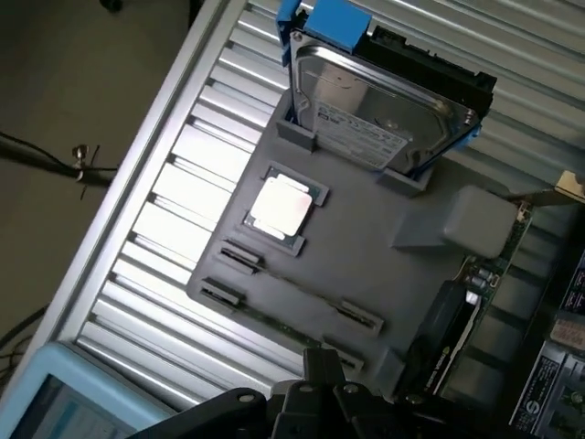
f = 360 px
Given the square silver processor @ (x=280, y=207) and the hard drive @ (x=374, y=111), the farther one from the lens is the square silver processor.
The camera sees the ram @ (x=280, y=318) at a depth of 307 mm.
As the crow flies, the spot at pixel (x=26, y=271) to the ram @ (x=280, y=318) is 1307 mm.
